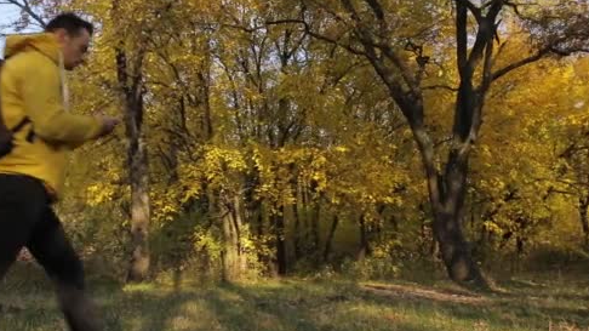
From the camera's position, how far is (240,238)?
78.5 ft

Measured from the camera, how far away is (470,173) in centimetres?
2562

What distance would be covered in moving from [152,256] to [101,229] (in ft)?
7.24

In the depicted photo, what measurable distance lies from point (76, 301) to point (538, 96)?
23.0 metres

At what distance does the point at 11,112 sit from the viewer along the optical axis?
3204 millimetres

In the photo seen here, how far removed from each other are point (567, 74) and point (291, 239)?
43.2ft

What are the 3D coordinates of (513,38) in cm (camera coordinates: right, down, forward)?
(768, -447, 2362)

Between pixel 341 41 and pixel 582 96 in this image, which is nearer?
pixel 341 41

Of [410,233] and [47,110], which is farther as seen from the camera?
[410,233]

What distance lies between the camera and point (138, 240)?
2004cm

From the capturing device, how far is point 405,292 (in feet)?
39.1

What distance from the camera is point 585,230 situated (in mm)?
28243

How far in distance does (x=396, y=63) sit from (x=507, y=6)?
12.0ft

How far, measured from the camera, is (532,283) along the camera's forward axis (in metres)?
17.8

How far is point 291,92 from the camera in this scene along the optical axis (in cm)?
2262

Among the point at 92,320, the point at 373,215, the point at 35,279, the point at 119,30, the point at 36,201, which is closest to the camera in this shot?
the point at 36,201

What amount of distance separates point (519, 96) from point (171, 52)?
12.3 meters

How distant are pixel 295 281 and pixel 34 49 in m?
15.8

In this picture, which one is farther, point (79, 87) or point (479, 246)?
point (479, 246)

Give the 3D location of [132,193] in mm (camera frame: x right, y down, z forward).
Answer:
(-4850, 836, 19925)

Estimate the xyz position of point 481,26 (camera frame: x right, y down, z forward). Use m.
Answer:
(4.65, -3.46, 16.68)

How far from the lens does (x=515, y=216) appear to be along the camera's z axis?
27.6 m

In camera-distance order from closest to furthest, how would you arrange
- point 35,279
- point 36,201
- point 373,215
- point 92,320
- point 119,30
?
point 36,201 < point 92,320 < point 119,30 < point 35,279 < point 373,215
